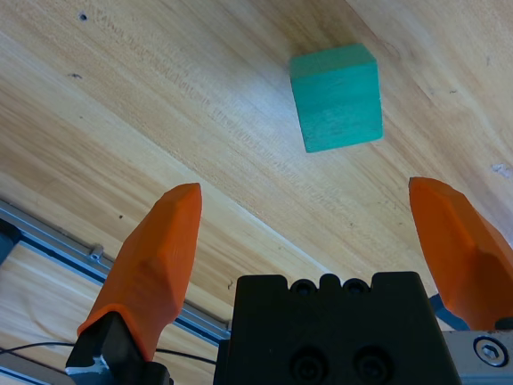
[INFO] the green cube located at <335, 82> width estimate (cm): 3.9
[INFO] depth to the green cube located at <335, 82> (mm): 161
